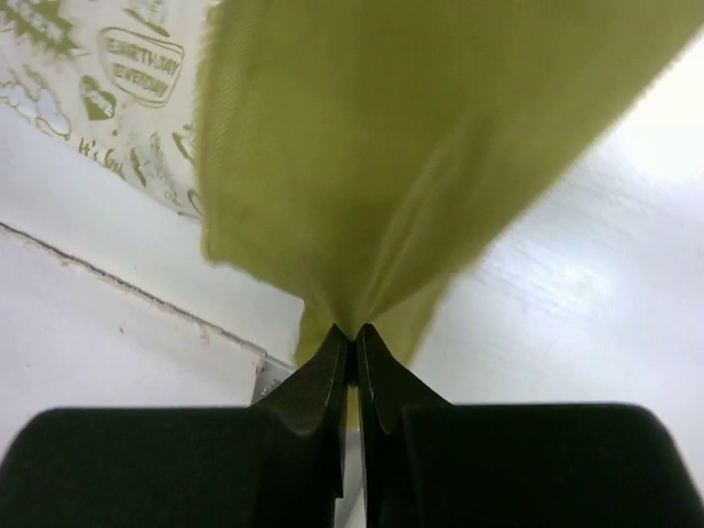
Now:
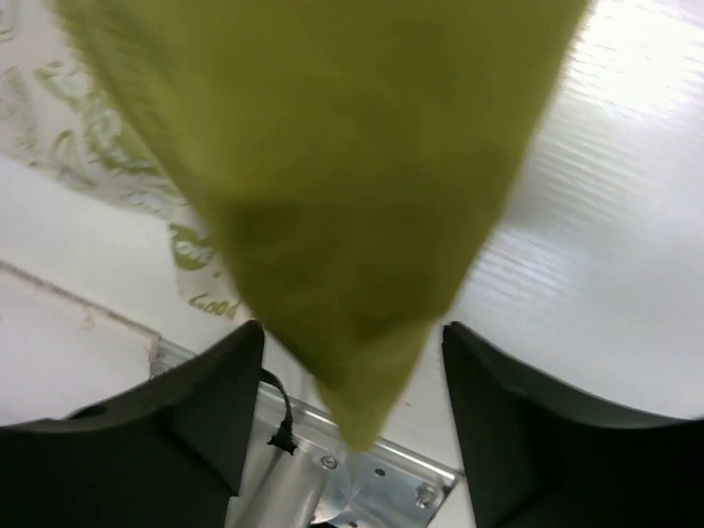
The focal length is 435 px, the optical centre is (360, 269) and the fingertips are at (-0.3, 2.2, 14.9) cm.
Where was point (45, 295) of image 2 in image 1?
[166, 313]
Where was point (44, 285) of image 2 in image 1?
[165, 305]
